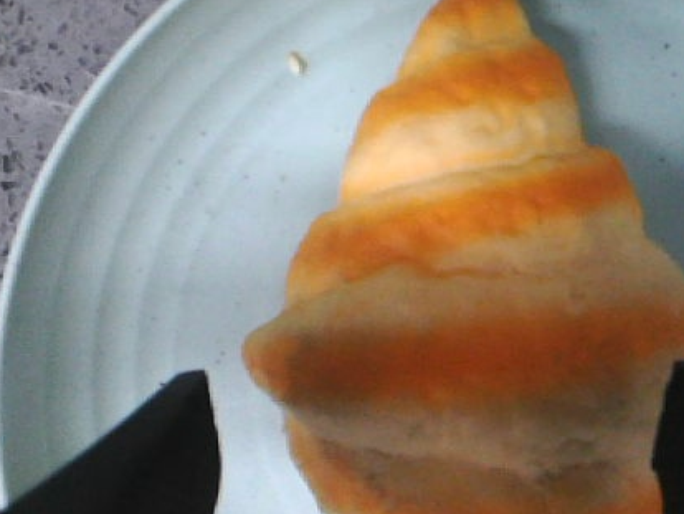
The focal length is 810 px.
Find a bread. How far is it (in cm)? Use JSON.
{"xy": [478, 336], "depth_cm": 12.9}
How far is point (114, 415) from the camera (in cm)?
16.6
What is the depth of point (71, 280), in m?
0.156
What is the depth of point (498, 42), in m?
0.153
